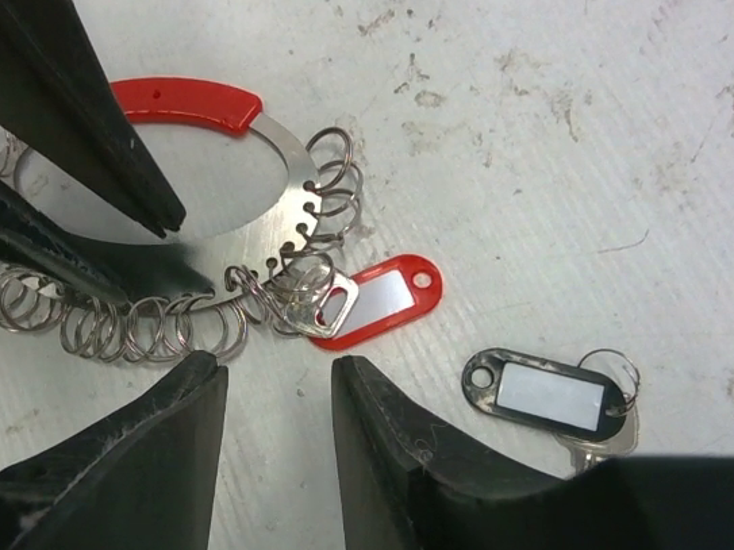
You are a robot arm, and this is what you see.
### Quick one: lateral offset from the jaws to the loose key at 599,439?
3.8 in to the right

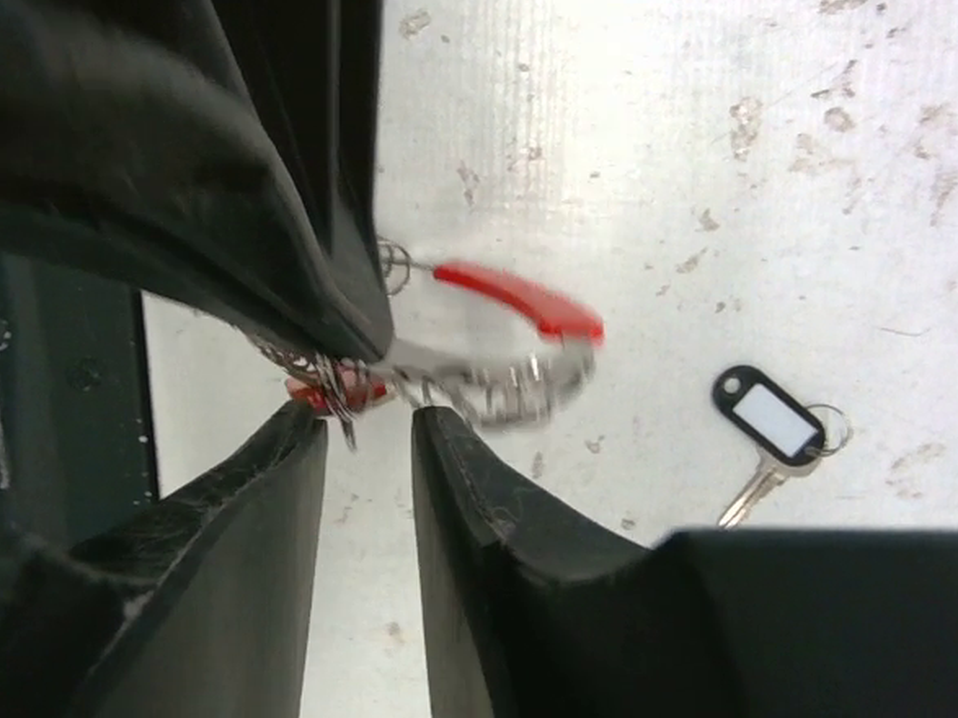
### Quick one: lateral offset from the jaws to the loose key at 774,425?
6.1 in to the right

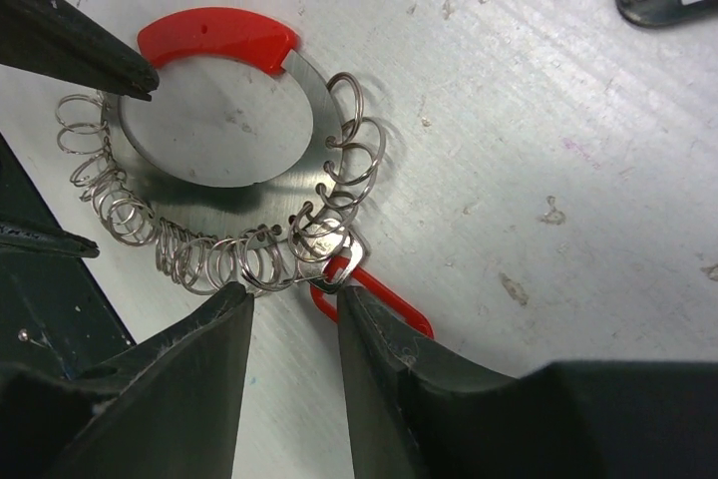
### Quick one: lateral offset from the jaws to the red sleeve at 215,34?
1.2 in to the left

